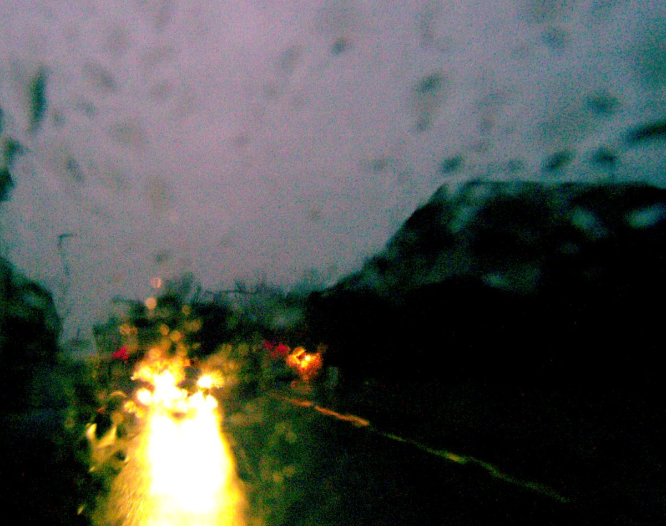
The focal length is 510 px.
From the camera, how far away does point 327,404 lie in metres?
19.4

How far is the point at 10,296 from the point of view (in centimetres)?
2875

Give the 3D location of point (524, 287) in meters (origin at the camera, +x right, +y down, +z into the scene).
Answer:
(3.01, 0.48, 9.29)

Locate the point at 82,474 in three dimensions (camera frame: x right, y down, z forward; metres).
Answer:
(-2.59, 2.18, 4.64)

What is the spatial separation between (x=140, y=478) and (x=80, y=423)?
2228 millimetres

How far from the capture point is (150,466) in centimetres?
756

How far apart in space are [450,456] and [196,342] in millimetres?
45456

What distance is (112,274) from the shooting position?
34916 millimetres

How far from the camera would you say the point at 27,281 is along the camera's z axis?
1302 inches

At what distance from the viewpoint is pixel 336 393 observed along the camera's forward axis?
19.8 m

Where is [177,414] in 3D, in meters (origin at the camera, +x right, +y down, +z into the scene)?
(-5.20, 5.07, 16.14)

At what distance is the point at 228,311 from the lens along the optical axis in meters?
37.9

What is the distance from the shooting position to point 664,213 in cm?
1893

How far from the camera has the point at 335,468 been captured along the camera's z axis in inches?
306

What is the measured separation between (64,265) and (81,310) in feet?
61.9
